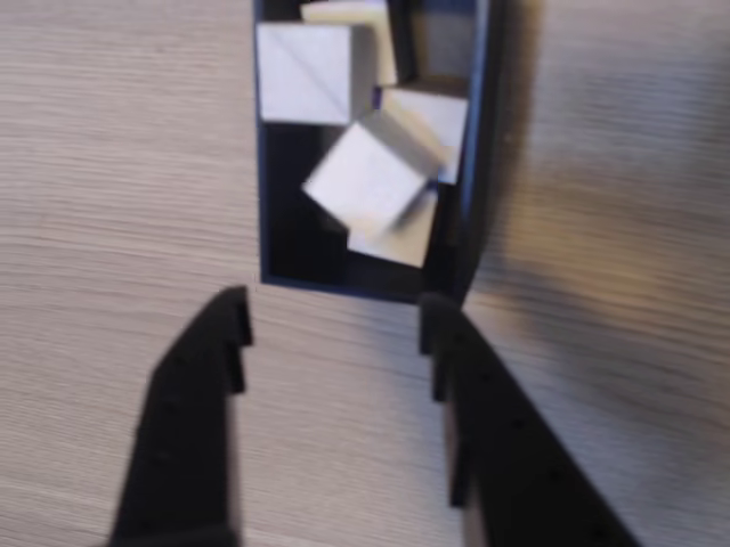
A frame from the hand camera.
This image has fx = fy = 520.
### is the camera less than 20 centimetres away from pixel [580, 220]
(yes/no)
Yes.

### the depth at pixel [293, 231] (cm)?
Close to 14.5 centimetres.

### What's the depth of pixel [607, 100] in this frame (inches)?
The depth is 5.3 inches.

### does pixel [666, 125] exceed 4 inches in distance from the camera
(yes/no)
Yes.

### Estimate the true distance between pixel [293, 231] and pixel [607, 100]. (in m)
Around 0.101 metres.

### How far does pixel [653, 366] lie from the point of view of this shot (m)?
The depth is 0.156 metres.

